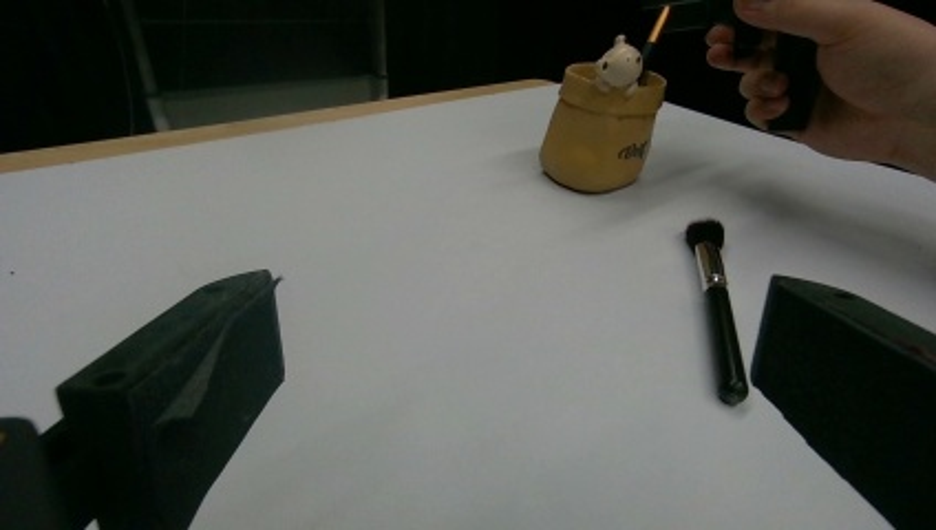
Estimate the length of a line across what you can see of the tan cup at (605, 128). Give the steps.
Real span ~ 7.3 cm
Edge pixels: (554, 112), (649, 142)
Span in pixels = sqrt((649 - 554)**2 + (142 - 112)**2) = 100 px
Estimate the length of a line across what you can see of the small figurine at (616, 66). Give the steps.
Real span ~ 2.9 cm
Edge pixels: (603, 55), (637, 82)
Span in pixels = sqrt((637 - 603)**2 + (82 - 55)**2) = 43 px
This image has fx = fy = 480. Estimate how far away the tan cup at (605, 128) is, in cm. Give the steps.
Distance from the camera = focal length * real span / span in pixels = 480 * 7.3 / 100 = 35.0 cm
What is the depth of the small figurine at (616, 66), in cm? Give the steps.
Distance from the camera = focal length * real span / span in pixels = 480 * 2.9 / 43 = 32.4 cm
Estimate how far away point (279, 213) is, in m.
0.30
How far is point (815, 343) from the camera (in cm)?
7.7
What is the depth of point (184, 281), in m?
0.24
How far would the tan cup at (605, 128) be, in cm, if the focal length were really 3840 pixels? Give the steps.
Distance from the camera = focal length * real span / span in pixels = 3840 * 7.3 / 100 = 280.3 cm
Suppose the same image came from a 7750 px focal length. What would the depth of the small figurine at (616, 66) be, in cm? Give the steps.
Distance from the camera = focal length * real span / span in pixels = 7750 * 2.9 / 43 = 522.7 cm
